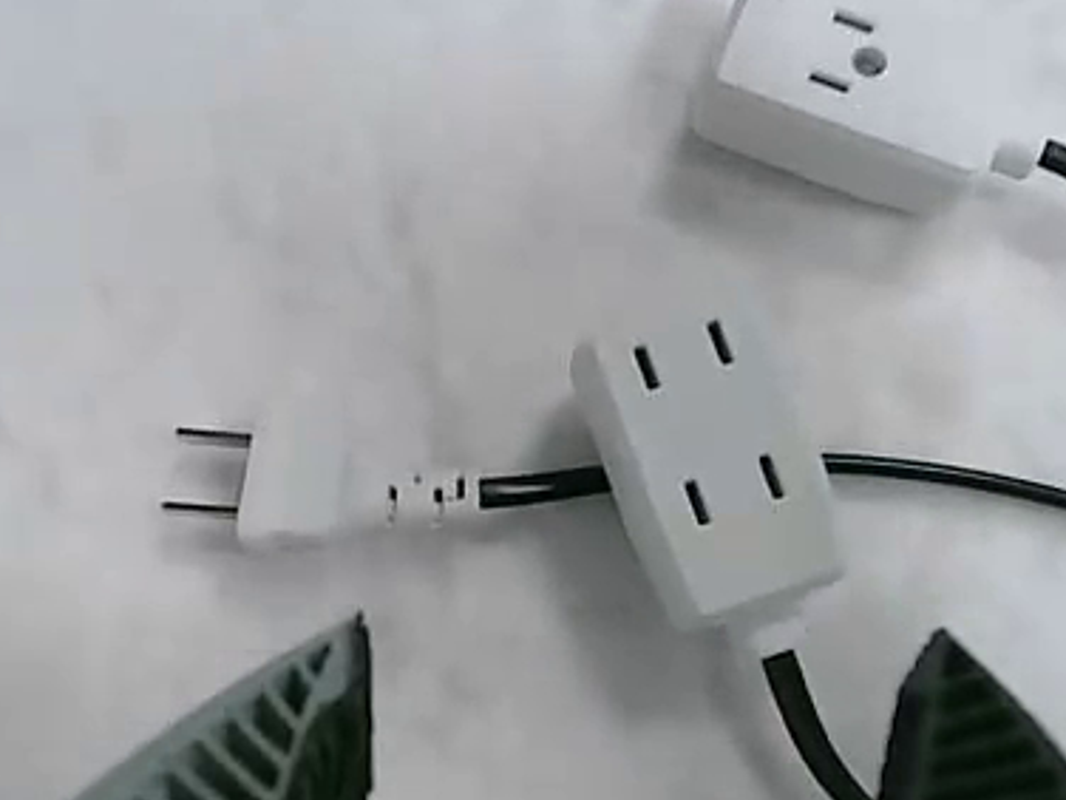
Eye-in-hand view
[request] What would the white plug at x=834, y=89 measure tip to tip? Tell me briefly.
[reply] I'd put the white plug at x=834, y=89 at 5.2 cm.
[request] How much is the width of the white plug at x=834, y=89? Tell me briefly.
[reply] About 3.0 cm.
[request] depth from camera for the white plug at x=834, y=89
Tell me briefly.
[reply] 20.4 cm from the camera.
